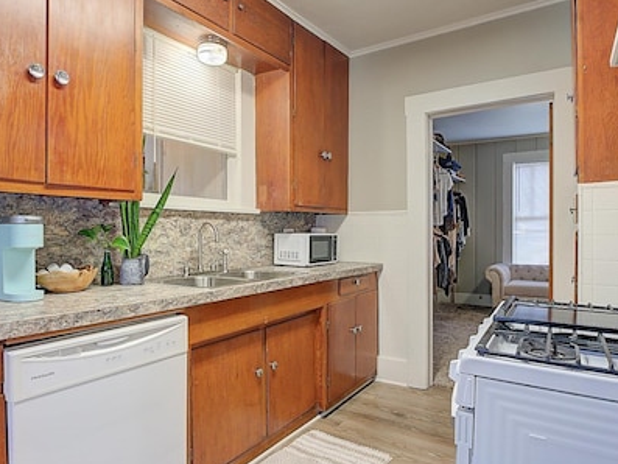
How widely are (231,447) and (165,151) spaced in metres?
1.58

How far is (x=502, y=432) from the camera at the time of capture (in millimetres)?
871

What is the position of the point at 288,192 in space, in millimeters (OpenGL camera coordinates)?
(-129, 259, -2818)

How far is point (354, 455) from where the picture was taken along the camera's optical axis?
2193 millimetres

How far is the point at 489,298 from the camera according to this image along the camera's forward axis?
6568 mm

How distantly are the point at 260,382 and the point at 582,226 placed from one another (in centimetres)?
159

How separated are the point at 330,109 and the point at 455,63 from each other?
93cm

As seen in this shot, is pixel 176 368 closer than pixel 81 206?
Yes

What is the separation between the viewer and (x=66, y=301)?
4.94 feet

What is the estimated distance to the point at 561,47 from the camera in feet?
8.61

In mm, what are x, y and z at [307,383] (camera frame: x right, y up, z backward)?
(-7, -884, -2507)

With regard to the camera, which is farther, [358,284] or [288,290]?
[358,284]

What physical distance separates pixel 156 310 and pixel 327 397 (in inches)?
57.7

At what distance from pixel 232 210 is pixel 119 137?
101 centimetres

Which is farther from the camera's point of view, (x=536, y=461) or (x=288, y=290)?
(x=288, y=290)

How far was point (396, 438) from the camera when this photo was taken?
2376 mm

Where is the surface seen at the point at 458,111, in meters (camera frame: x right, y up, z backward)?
(1.05, 0.85, -3.02)

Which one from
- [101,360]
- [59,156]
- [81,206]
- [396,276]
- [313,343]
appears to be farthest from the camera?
[396,276]

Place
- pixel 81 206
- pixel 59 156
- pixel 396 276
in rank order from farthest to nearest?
1. pixel 396 276
2. pixel 81 206
3. pixel 59 156

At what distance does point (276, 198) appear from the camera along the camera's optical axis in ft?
9.36

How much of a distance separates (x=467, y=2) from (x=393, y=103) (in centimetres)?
82

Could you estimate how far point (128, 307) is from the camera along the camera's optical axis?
144 centimetres

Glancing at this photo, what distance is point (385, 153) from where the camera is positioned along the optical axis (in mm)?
3296
